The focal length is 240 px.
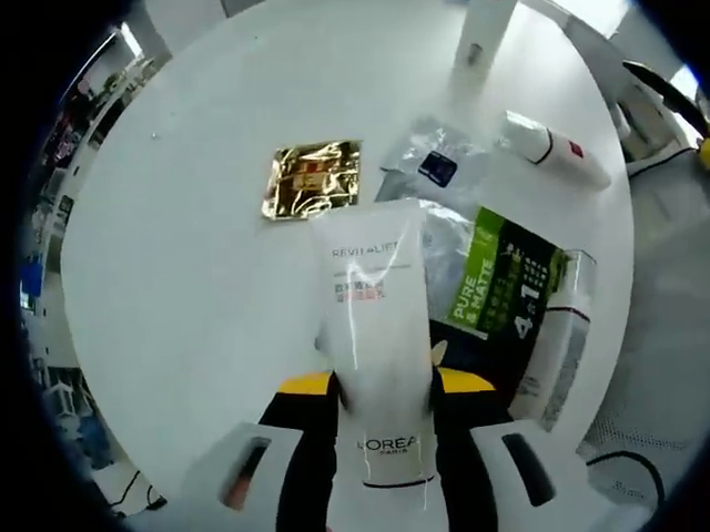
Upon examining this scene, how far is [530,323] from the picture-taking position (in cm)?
12.5

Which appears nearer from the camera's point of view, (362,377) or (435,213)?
(362,377)

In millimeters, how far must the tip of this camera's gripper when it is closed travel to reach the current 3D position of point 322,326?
36

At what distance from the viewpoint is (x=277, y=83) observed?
168mm

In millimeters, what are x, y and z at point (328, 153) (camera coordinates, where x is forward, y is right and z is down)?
(149, -35, -85)

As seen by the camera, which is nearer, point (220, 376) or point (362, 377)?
point (362, 377)

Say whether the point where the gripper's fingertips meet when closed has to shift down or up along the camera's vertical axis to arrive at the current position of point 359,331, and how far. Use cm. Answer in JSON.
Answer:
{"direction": "up", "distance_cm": 2.4}

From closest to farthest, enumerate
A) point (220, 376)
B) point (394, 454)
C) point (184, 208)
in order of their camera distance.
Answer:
point (394, 454)
point (220, 376)
point (184, 208)

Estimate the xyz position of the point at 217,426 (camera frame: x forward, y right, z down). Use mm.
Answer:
(115, -120, 115)

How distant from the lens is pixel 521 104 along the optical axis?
0.16 meters

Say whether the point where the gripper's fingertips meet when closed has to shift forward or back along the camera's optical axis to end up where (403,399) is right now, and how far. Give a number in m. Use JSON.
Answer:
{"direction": "back", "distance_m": 0.027}

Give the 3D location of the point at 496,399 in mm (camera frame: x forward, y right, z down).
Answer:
(72, 45, 48)

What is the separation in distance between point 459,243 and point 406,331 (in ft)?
0.21

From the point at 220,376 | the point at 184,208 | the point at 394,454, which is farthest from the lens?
the point at 184,208

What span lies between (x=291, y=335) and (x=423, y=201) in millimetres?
114

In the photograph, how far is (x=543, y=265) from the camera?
132mm

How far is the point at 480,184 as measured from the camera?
14.5cm

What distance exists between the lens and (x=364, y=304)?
10.4 centimetres

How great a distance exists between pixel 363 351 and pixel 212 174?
186mm

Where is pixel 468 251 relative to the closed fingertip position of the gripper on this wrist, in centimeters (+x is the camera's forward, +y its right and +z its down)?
(0.8, 5.6, -6.3)

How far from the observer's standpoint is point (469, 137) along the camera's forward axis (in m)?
0.15

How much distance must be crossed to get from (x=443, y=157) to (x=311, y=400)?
0.16 metres

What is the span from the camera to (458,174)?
0.14 m

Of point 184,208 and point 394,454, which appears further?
point 184,208

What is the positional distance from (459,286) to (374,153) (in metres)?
0.11

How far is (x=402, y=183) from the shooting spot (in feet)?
0.47

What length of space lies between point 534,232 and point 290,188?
0.17 meters
